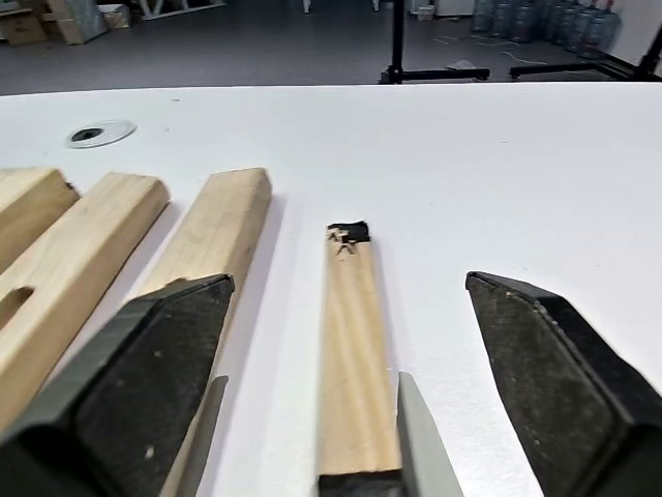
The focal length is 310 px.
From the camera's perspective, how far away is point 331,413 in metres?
0.101

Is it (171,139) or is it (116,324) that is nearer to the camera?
(116,324)

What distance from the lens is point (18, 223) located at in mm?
176

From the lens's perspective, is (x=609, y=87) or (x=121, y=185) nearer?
(x=121, y=185)

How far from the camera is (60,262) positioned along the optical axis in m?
0.145

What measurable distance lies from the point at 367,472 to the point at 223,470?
50 mm

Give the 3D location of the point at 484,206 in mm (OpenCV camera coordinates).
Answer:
(92, -37, 201)

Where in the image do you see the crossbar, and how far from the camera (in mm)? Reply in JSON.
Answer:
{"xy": [352, 361], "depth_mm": 114}

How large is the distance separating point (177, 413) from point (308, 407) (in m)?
0.061

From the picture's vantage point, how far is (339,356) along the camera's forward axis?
0.116 m

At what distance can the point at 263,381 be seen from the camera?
126 millimetres

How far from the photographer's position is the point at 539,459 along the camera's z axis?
6.2cm

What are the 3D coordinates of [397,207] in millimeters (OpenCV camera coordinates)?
(37, -37, 204)

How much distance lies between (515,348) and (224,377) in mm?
106

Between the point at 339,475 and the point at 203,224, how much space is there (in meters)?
0.134

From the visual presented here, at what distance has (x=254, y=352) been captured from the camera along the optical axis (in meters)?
0.135

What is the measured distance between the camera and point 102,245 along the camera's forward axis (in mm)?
155

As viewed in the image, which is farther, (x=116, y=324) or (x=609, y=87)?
(x=609, y=87)
